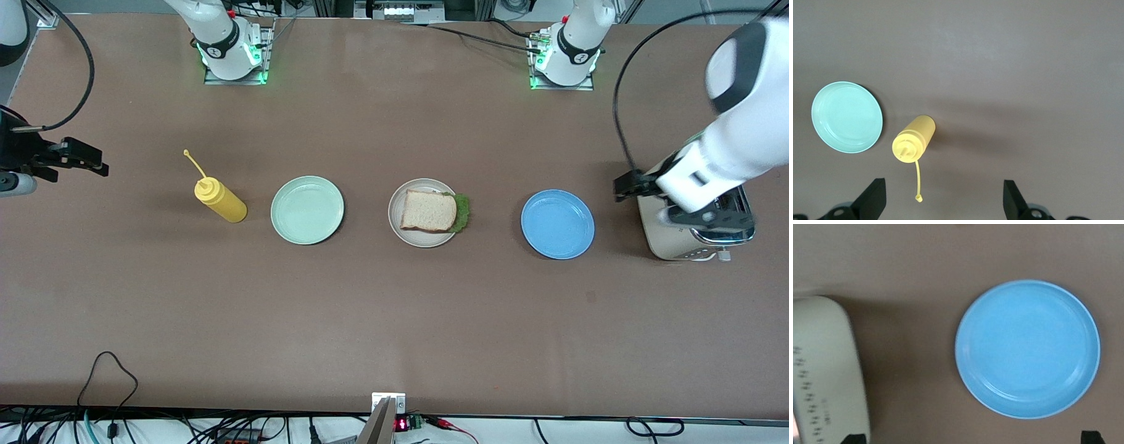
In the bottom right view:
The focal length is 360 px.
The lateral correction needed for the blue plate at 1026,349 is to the right.
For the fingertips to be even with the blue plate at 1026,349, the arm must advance 13.7 inches.
